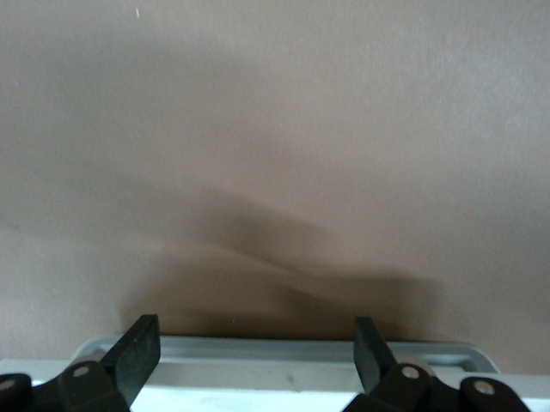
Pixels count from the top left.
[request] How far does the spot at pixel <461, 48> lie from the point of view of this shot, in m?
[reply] 0.165 m
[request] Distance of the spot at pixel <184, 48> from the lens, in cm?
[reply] 17.5 cm
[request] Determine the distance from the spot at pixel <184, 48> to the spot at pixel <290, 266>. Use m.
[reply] 0.144 m
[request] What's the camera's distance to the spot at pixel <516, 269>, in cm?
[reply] 21.1 cm
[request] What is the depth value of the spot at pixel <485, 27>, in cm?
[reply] 16.1 cm
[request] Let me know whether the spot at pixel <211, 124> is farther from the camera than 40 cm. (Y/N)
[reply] N
